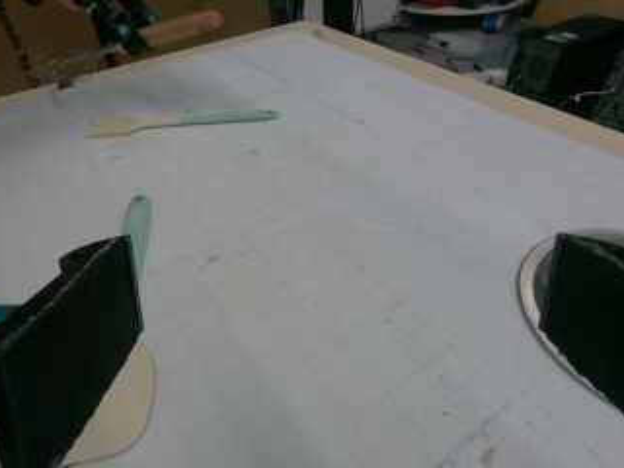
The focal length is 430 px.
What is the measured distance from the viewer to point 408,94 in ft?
1.60

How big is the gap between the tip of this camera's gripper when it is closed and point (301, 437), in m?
0.13

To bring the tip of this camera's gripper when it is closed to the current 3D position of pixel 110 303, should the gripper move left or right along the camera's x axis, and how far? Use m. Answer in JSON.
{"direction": "left", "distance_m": 0.043}

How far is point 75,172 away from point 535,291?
39.2cm

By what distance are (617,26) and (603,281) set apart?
1.87 m

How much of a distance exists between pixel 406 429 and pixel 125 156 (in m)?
0.35

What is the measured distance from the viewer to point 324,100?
48.6 centimetres

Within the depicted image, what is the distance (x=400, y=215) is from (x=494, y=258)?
7.3 centimetres

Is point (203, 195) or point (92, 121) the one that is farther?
point (92, 121)

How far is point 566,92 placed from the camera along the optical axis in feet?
4.96

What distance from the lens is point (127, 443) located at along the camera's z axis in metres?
0.20

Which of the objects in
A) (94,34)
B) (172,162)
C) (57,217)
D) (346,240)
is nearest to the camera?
(346,240)

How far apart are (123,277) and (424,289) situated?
0.709ft

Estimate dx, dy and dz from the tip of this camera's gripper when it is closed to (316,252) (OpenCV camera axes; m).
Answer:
(-0.001, 0.007, 0.186)

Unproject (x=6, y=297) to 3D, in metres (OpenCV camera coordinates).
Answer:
(-0.206, 0.043, 0.276)

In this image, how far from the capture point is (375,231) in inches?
12.36

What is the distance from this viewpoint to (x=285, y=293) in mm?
272

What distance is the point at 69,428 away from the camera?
0.07m

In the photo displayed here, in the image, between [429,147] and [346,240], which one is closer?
[346,240]

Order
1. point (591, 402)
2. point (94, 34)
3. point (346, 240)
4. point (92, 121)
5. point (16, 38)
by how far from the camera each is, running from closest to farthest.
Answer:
point (591, 402)
point (346, 240)
point (92, 121)
point (16, 38)
point (94, 34)

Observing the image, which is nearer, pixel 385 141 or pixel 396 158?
pixel 396 158

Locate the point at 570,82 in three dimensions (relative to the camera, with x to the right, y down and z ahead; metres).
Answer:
(0.892, -0.524, 1.492)

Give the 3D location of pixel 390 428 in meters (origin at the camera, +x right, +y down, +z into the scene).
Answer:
(0.038, 0.094, 0.206)

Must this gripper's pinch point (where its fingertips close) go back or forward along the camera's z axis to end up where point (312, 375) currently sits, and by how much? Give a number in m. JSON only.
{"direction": "forward", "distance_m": 0.115}

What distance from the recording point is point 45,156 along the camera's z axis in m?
0.41

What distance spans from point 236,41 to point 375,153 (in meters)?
0.46

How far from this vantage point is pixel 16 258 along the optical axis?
303 millimetres
